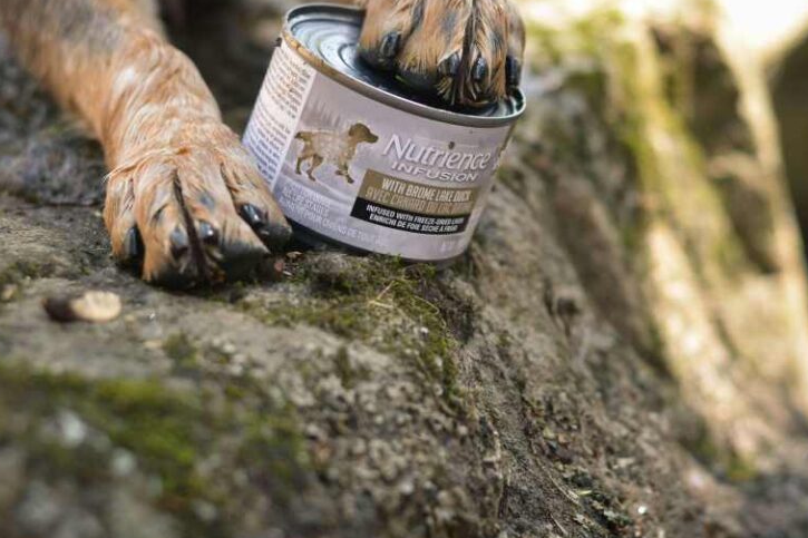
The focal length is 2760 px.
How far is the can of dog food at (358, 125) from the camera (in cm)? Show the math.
Edges: (258, 91), (492, 187)
True size ≈ 8.1 cm
Size in pixels = sqrt((492 - 258)^2 + (187 - 91)^2) = 253 px
Depth = focal length * true size / size in pixels = 2760 * 8.1 / 253 = 88.4 cm
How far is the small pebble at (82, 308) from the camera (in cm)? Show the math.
Edges: (42, 306), (123, 306)
True size ≈ 2.4 cm
Size in pixels = 123 - 42 = 81 px
Depth = focal length * true size / size in pixels = 2760 * 2.4 / 81 = 81.8 cm
